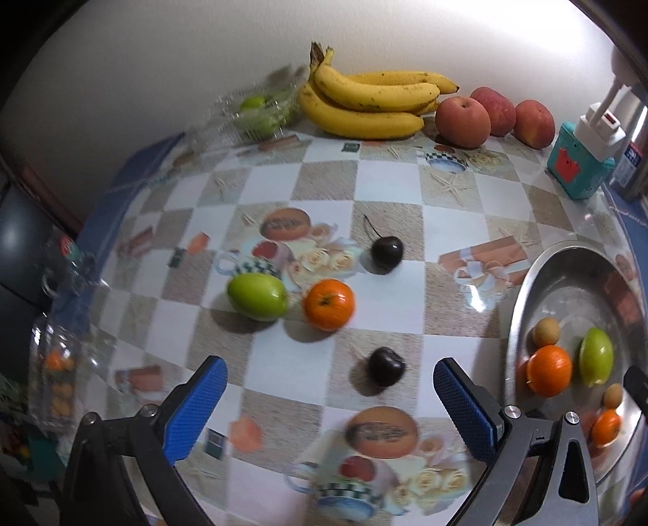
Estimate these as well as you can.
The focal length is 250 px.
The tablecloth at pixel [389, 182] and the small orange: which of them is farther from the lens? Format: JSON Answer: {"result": "tablecloth"}
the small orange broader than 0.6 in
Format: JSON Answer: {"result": true}
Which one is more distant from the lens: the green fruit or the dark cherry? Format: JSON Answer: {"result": "green fruit"}
